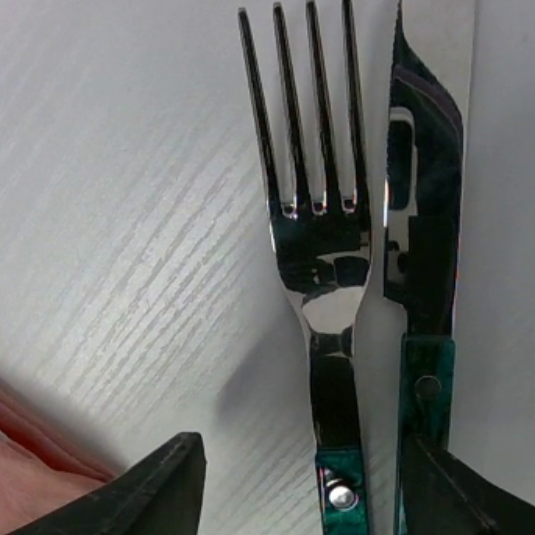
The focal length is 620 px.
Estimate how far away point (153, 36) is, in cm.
13.4
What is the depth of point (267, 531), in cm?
17.0
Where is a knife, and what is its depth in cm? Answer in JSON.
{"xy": [432, 55], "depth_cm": 13.0}
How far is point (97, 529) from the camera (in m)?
0.086
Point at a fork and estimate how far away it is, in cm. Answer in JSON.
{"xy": [322, 237], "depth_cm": 14.3}
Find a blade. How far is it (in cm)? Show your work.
Position in the image: (435, 21)
Endpoints: (388, 157), (462, 163)
Size in pixels = √((462 - 388)² + (163 - 157)²) = 74 px
Actual size ≈ 1.6 cm
Depth = focal length · actual size / size in pixels = 620 · 1.6 / 74 = 13.4 cm
